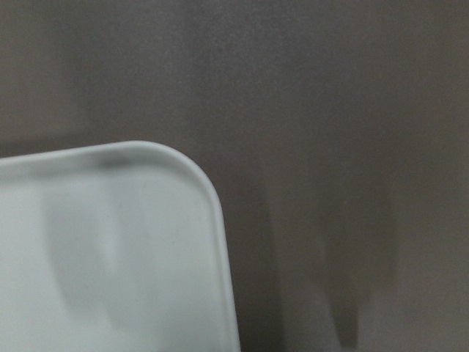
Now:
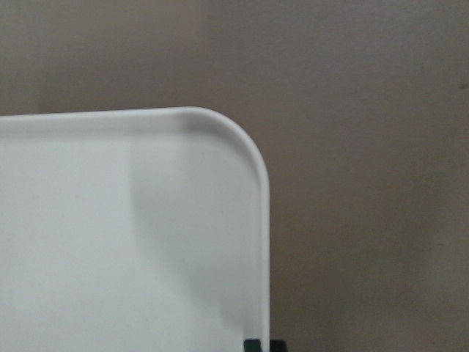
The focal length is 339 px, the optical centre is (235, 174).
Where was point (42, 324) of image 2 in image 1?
out of view
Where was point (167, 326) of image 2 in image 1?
out of view
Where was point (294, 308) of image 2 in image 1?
out of view
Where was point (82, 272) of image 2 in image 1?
out of view
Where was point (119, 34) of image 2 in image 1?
out of view
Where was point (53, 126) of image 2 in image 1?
out of view
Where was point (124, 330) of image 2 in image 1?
out of view
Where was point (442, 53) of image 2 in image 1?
out of view
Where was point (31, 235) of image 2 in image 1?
out of view
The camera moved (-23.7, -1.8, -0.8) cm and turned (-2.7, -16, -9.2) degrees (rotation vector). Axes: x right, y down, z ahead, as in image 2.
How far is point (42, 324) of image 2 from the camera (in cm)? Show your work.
Match in image 1: out of view, so can't triangulate
Depth ≈ 20.1 cm
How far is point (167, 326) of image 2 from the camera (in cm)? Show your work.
Match in image 1: out of view, so can't triangulate
Depth ≈ 18.9 cm
